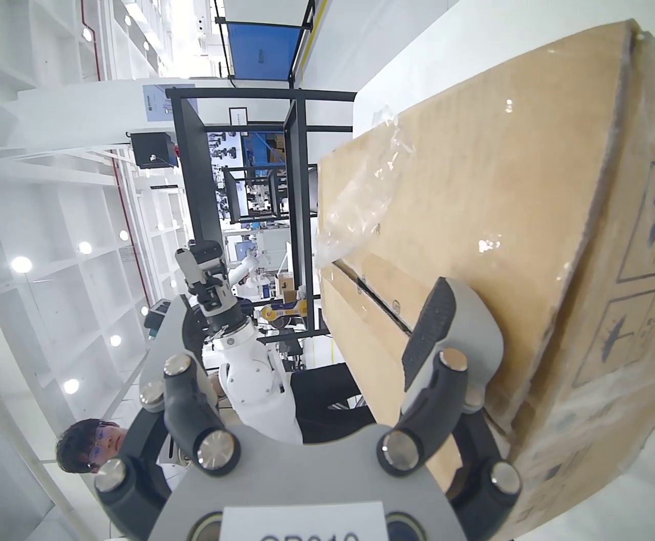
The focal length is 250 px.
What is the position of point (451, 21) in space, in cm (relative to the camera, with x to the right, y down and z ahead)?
(16.2, -29.9, 26.5)

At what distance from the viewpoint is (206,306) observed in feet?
1.211

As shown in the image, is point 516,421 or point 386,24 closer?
point 516,421

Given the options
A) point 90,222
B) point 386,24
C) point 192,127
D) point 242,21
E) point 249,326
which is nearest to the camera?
point 249,326

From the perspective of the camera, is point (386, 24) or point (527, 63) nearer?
point (527, 63)

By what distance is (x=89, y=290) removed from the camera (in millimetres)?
3702

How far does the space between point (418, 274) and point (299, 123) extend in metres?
0.739

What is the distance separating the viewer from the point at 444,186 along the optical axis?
0.103 metres

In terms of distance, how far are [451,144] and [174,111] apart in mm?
771

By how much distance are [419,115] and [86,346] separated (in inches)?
194.86

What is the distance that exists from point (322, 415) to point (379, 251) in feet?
2.856

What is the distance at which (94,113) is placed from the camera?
2.622 metres

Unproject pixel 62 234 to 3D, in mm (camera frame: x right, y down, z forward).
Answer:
(-3522, -492, 3259)

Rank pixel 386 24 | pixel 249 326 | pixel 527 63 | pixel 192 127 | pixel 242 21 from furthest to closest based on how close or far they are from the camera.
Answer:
pixel 242 21 → pixel 386 24 → pixel 192 127 → pixel 249 326 → pixel 527 63

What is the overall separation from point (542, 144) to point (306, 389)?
97.8 centimetres

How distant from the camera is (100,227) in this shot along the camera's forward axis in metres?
3.987

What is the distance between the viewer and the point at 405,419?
2.46 inches

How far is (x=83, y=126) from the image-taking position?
2636 millimetres

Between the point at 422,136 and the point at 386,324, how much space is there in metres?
0.117

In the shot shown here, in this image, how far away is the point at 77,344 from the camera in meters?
3.371

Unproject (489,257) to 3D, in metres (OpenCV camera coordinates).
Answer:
(0.062, -0.004, 0.086)

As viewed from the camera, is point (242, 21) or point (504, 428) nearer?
point (504, 428)

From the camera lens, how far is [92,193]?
3.854 metres
